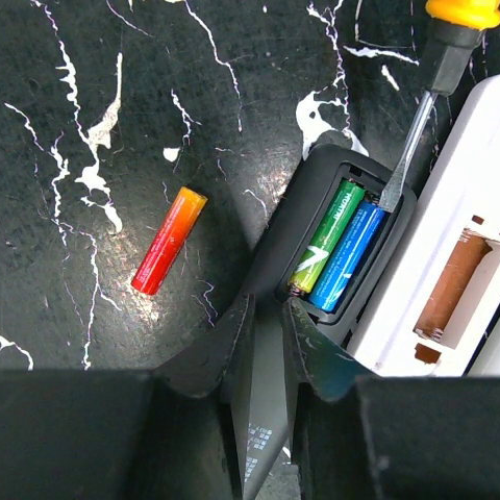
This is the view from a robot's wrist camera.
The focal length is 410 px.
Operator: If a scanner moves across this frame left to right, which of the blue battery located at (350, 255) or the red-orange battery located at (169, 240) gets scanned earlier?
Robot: the red-orange battery
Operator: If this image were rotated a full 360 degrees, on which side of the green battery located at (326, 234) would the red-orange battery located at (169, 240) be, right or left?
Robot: left
